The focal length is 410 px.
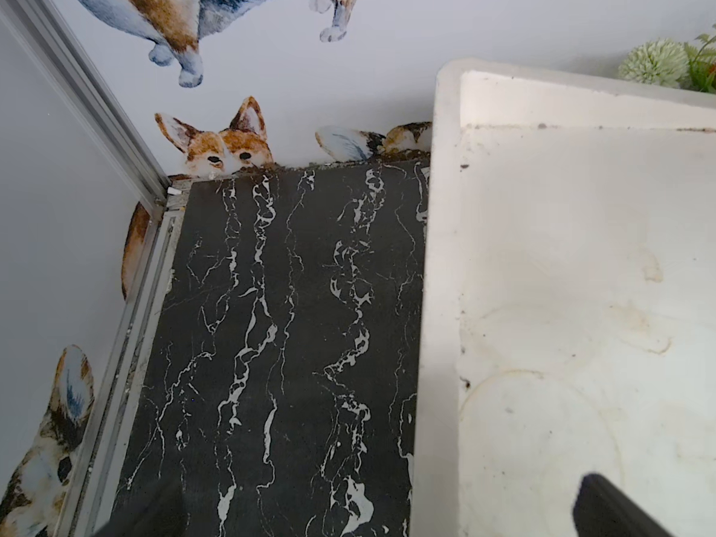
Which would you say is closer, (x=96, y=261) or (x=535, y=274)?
(x=535, y=274)

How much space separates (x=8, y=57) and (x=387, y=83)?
39.9 cm

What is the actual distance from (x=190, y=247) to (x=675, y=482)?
1.776 feet

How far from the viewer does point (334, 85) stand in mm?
527

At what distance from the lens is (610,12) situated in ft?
1.487

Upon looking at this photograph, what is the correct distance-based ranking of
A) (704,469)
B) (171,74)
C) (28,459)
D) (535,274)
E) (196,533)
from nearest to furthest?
1. (704,469)
2. (535,274)
3. (196,533)
4. (28,459)
5. (171,74)

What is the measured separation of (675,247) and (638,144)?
71mm

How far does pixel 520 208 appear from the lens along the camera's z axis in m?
0.219

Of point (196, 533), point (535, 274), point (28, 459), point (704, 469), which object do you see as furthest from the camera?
point (28, 459)

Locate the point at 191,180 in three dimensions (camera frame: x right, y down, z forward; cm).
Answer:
(-25.4, -12.7, 64.0)

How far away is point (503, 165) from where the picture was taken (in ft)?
0.778

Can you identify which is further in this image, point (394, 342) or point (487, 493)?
point (394, 342)

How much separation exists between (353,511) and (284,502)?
6.5cm

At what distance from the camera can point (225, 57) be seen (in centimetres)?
49.7

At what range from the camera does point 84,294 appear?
0.504 metres

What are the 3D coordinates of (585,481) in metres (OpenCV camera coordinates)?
(0.052, 0.046, 0.090)

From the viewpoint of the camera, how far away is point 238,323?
48.6 cm

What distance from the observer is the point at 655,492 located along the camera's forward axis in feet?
0.476

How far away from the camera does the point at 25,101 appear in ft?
1.453

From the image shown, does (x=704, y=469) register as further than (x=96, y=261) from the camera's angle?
No

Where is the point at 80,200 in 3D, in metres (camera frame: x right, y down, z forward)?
(-0.331, -0.077, 0.508)

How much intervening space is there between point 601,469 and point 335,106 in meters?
0.504

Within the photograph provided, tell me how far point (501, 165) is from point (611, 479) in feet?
0.525
